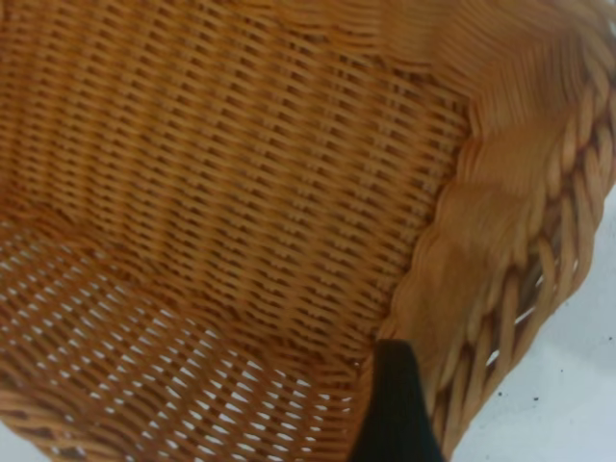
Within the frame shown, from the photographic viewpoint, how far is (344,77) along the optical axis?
22.8cm

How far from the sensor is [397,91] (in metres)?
0.224

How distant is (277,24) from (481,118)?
89mm

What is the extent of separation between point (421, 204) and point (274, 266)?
0.221ft

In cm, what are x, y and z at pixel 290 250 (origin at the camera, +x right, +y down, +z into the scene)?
(-0.5, 0.6, 24.4)

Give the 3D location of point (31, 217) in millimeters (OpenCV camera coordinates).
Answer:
(-126, -9, 275)

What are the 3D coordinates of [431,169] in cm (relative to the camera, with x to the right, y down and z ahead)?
(4.9, -2.5, 22.1)

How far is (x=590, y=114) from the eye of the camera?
0.424 ft

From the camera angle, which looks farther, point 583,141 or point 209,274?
point 209,274

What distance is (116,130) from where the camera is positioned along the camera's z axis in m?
0.264

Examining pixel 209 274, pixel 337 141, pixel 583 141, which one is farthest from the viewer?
pixel 209 274

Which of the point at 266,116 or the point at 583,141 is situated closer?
the point at 583,141

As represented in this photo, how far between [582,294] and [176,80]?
0.182 meters

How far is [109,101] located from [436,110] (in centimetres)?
14.2

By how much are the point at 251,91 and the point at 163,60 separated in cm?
4.2

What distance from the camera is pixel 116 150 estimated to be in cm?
26.5

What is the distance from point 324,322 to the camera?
244 millimetres

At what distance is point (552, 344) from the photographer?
0.224 metres

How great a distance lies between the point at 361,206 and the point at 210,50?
0.295 feet

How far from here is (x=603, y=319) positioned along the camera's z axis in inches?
8.51

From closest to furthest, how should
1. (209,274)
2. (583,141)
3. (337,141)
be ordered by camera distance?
(583,141)
(337,141)
(209,274)

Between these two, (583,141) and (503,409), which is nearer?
(583,141)

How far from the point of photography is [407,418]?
93 mm
